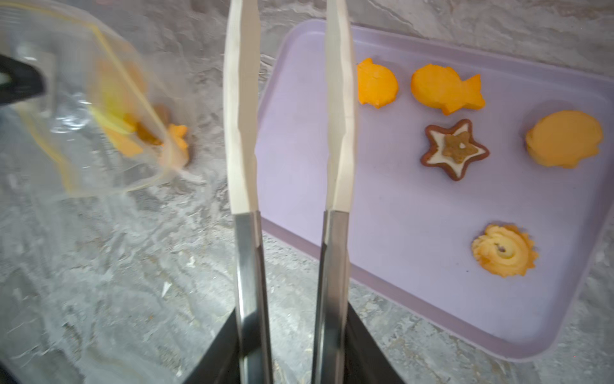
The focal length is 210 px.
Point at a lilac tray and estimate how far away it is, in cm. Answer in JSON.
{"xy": [419, 216], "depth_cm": 20.4}
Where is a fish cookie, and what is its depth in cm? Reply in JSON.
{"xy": [440, 90], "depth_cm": 19.3}
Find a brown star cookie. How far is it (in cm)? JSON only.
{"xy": [455, 149], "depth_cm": 18.6}
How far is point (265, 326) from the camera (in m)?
0.062
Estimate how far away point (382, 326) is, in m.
0.208
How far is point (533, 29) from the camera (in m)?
0.192
